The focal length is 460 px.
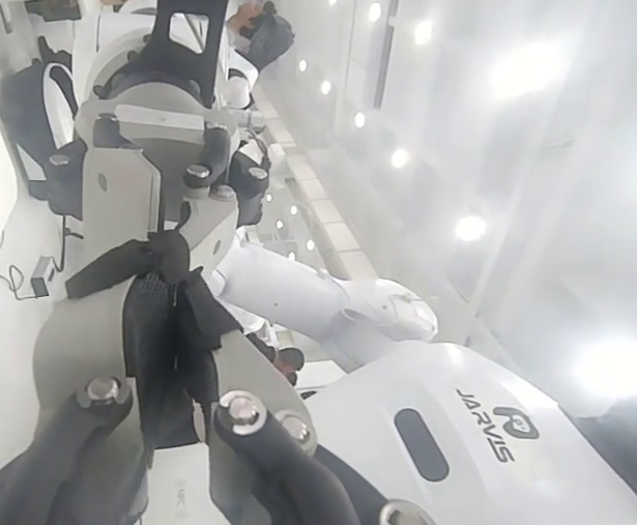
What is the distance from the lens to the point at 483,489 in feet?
1.315

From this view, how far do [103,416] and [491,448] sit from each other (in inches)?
15.73

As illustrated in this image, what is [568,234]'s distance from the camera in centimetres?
493.9

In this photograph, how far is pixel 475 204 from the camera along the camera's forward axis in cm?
561.5

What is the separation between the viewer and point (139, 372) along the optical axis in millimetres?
99

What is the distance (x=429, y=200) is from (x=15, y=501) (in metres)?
6.203

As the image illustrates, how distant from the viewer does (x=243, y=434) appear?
8.6 centimetres

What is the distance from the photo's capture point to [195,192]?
157 millimetres

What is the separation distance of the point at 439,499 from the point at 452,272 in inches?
228.50

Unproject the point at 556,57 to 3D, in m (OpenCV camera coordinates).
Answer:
(1.826, -1.672, 4.704)

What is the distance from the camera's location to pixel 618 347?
4.747 meters

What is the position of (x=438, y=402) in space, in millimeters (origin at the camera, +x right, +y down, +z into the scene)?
(99, 129, 457)

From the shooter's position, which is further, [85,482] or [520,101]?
[520,101]

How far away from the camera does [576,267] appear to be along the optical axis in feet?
16.208

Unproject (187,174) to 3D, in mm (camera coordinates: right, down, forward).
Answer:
(-47, -31, 157)

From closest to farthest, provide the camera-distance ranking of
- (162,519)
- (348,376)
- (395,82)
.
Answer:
1. (162,519)
2. (348,376)
3. (395,82)

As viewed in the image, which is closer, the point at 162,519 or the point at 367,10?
the point at 162,519

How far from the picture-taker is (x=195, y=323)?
0.383 feet

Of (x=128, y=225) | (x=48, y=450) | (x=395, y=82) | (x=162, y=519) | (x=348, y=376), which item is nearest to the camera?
(x=48, y=450)

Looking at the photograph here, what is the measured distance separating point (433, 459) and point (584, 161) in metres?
4.816

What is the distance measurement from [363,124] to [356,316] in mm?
6413

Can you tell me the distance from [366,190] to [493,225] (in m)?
1.798

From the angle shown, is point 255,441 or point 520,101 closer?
point 255,441
